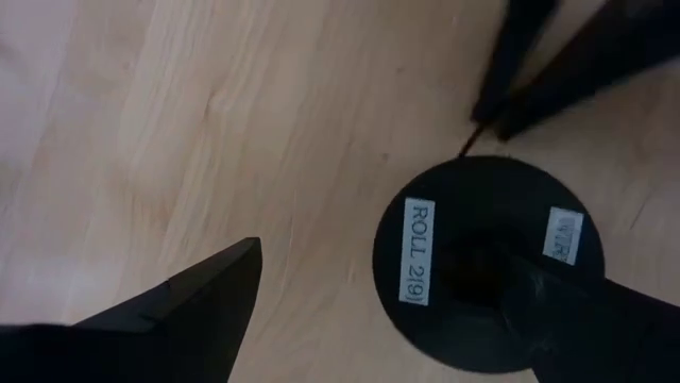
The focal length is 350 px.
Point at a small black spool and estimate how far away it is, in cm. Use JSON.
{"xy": [494, 196], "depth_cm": 10.7}
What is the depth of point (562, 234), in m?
0.103
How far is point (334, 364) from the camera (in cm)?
14.8
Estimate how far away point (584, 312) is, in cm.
6.8
